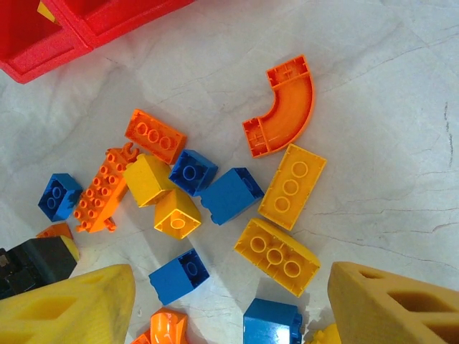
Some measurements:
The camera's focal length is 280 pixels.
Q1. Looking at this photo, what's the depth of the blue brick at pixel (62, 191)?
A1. The blue brick at pixel (62, 191) sits about 320 mm away.

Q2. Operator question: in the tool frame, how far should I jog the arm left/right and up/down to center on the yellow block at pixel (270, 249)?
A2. In the end effector's frame, pointing the fingers straight at the yellow block at pixel (270, 249) calls for a shift of 33 mm to the right and 83 mm down.

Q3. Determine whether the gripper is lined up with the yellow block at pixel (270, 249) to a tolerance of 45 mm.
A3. no

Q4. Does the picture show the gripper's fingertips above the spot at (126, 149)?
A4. No.

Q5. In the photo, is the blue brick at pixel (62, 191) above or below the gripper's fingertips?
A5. In the photo, the blue brick at pixel (62, 191) is above the gripper's fingertips.

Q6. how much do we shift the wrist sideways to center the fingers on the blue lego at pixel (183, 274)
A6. About 39 mm to the left.

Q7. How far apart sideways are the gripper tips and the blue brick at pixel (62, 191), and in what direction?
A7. Probably 190 mm to the left.

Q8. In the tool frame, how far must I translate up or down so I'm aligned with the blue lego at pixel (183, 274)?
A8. The TCP, moving up or down in the gripper's frame to center on the blue lego at pixel (183, 274), needs to go 116 mm down.

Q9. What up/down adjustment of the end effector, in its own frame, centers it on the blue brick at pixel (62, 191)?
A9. For the arm to point straight at the blue brick at pixel (62, 191), its up/down shift in the gripper's own frame is 88 mm down.

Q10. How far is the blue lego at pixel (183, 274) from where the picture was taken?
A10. About 246 mm.

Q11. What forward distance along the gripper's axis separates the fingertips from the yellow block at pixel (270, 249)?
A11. 110 mm along the approach axis.

